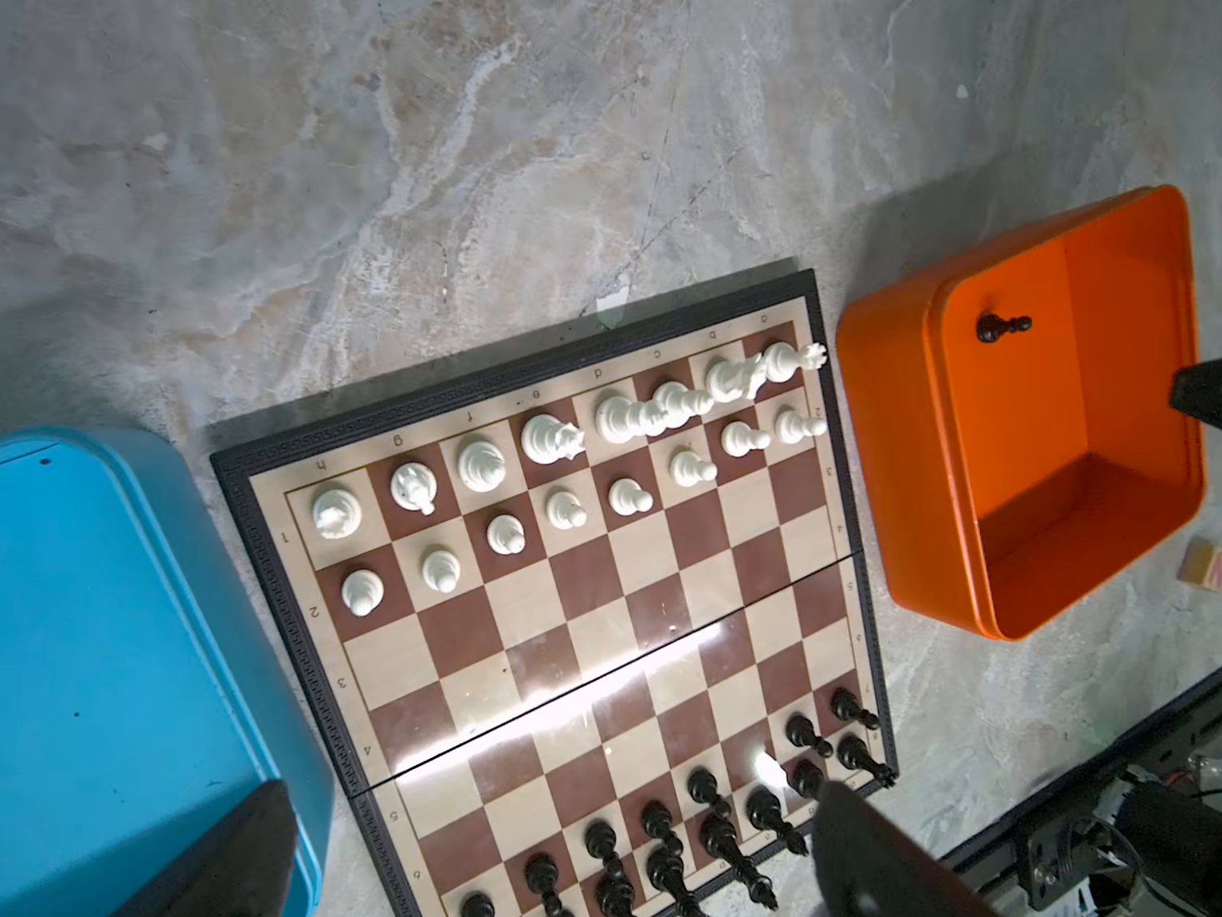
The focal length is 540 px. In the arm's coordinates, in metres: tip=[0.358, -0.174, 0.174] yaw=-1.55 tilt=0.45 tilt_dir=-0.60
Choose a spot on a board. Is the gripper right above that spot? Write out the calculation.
Board: pixel (619, 657)
Spot straight below the gripper: (455, 590)
Offset right in the picture ≈ 0.080 m
Offset up in the picture ≈ -0.040 m
Picture right, in the arm's axes = (cos(yaw), sin(yaw)) = (cos(-1.55), sin(-1.55)) = (0.021, -1.000)
Picture up, in the arm's axes = (-sin(yaw), cos(yaw)) = (1.000, 0.021)
Move = offset right × picture right + offset up × picture up = 0.080 × (0.021, -1.000) + (-0.040) × (1.000, 0.021) = (-0.038, -0.081) m
Target = tip + move = (0.358, -0.174) + (-0.038, -0.081) = (0.320, -0.255) m
Length of the move = √((-0.038)² + (-0.081)²) = 0.089 m
Lined up (within 0.02 m)? 0.089 ≥ 0.02, so no
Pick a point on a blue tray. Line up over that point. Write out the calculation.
Blue tray: pixel (46, 708)
Spot straight below the gripper: (455, 590)
Offset right in the picture ≈ -0.155 m
Offset up in the picture ≈ -0.037 m
Picture right, in the arm's axes = (cos(yaw), sin(yaw)) = (cos(-1.55), sin(-1.55)) = (0.021, -1.000)
Picture up, in the arm's axes = (-sin(yaw), cos(yaw)) = (1.000, 0.021)
Move = offset right × picture right + offset up × picture up = -0.155 × (0.021, -1.000) + (-0.037) × (1.000, 0.021) = (-0.040, 0.154) m
Target = tip + move = (0.358, -0.174) + (-0.040, 0.154) = (0.318, -0.020) m
Length of the move = √((-0.040)² + 0.154²) = 0.159 m
Lined up before moving (within 0.02 m)? 0.159 ≥ 0.02, so no
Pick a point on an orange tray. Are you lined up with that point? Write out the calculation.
Orange tray: pixel (1031, 456)
Spot straight below the gripper: (455, 590)
Offset right in the picture ≈ 0.376 m
Offset up in the picture ≈ 0.049 m
Picture right, in the arm's axes = (cos(yaw), sin(yaw)) = (cos(-1.55), sin(-1.55)) = (0.021, -1.000)
Picture up, in the arm's axes = (-sin(yaw), cos(yaw)) = (1.000, 0.021)
Move = offset right × picture right + offset up × picture up = 0.376 × (0.021, -1.000) + 0.049 × (1.000, 0.021) = (0.057, -0.375) m
Target = tip + move = (0.358, -0.174) + (0.057, -0.375) = (0.415, -0.549) m
Length of the move = √(0.057² + (-0.375)²) = 0.379 m
Lined up (within 0.02 m)? 0.379 ≥ 0.02, so no
